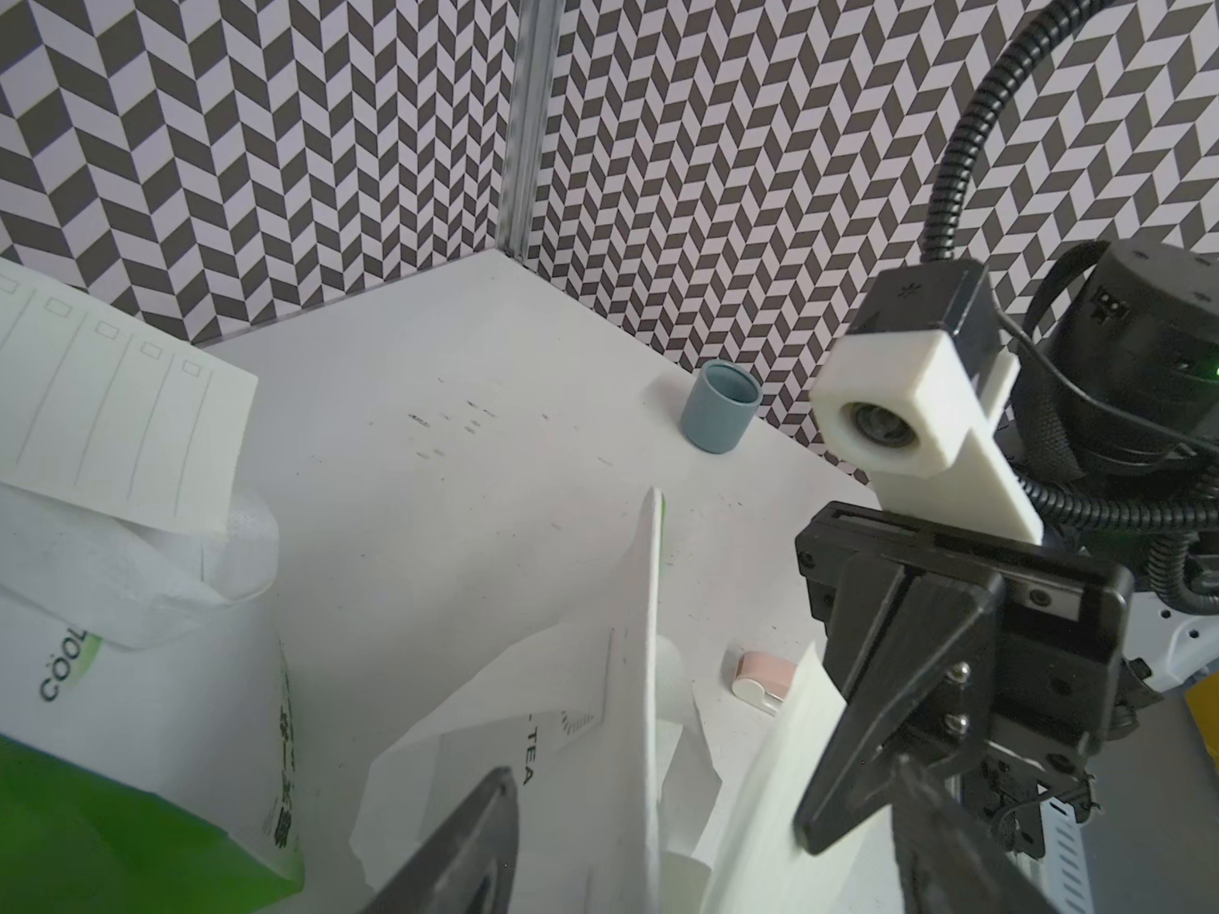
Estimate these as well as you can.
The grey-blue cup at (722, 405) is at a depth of 21.8 inches.
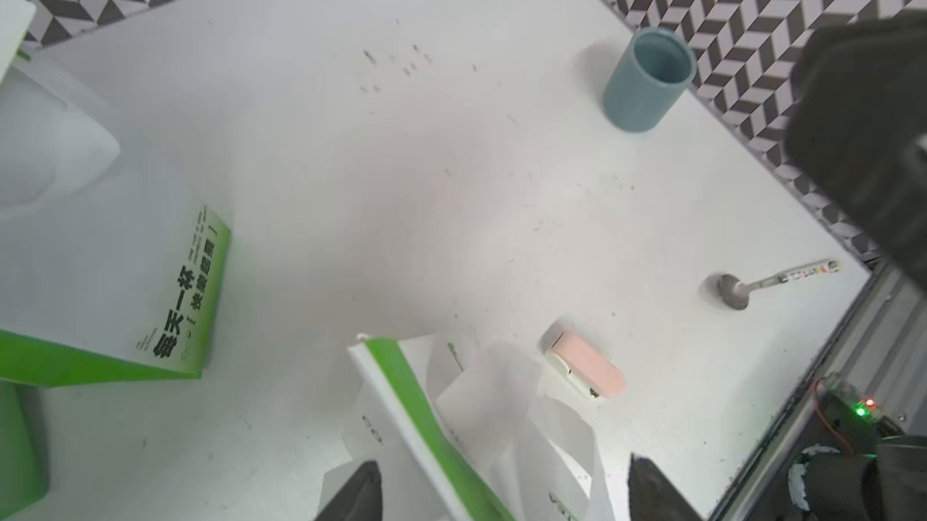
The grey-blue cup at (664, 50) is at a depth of 16.4 inches.
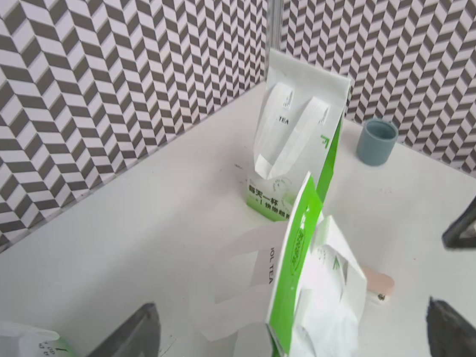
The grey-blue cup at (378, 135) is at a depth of 25.2 inches.
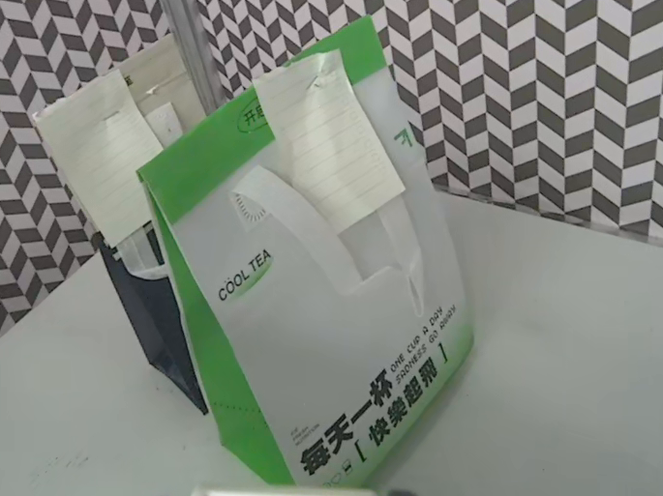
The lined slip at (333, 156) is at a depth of 16.3 inches.
